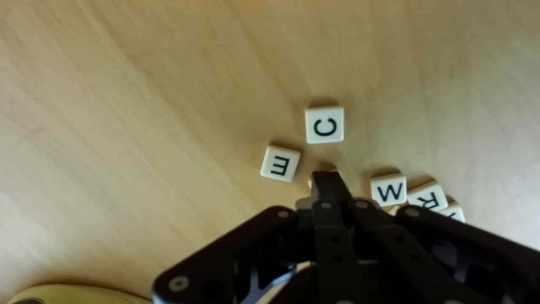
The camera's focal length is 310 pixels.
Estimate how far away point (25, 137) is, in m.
0.169
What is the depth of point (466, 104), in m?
0.151
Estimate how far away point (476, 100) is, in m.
0.150
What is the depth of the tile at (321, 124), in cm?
15.9
